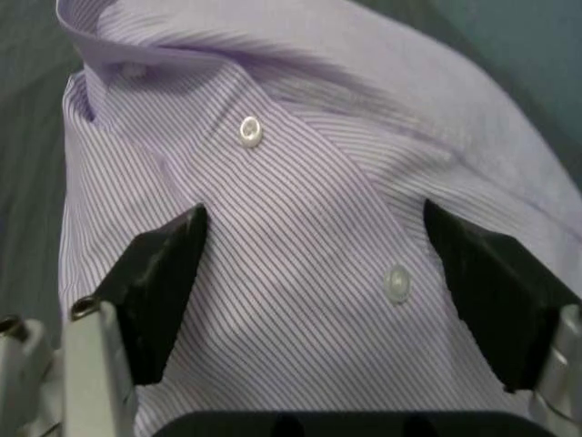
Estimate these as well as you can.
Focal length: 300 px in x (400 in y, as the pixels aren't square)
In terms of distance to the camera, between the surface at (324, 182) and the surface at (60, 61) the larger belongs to the surface at (60, 61).
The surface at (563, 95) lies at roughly eleven inches from the camera.
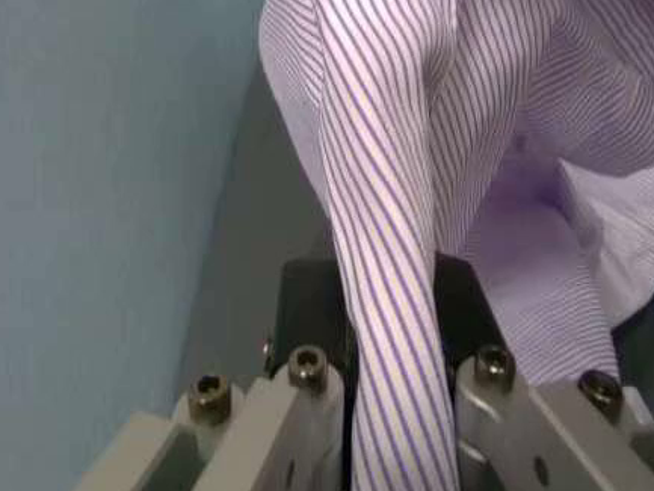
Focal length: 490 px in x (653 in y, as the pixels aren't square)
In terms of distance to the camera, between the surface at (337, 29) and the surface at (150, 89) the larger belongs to the surface at (150, 89).
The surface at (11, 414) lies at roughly seventeen inches from the camera.
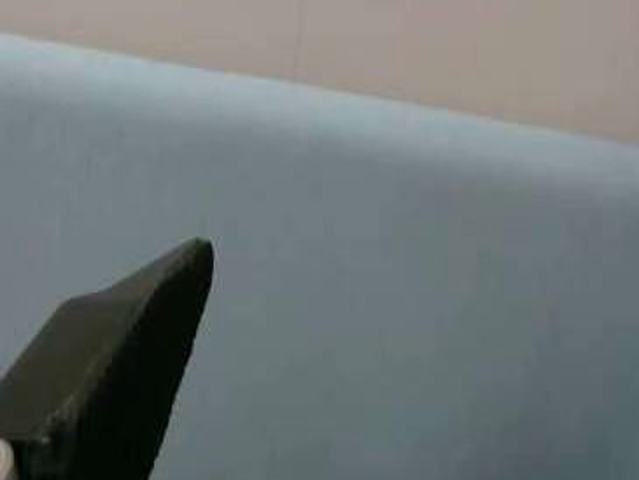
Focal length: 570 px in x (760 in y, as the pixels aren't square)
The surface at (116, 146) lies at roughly twenty-two inches from the camera.
